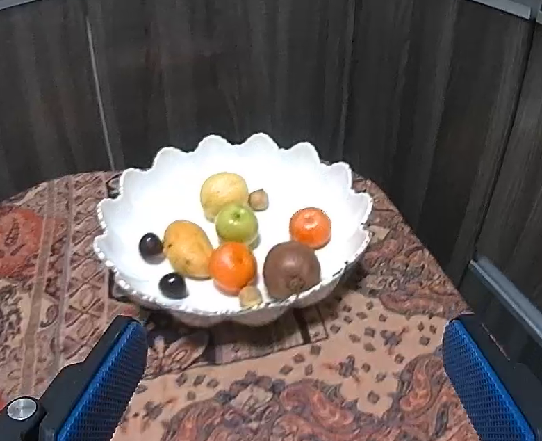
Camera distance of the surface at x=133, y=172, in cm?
48.8 cm
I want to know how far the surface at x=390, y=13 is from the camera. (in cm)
57.3 cm
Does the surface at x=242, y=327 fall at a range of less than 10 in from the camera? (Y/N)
N
